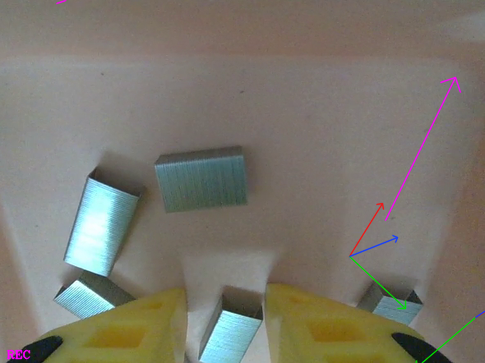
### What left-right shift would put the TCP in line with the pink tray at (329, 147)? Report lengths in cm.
right: 2.3 cm

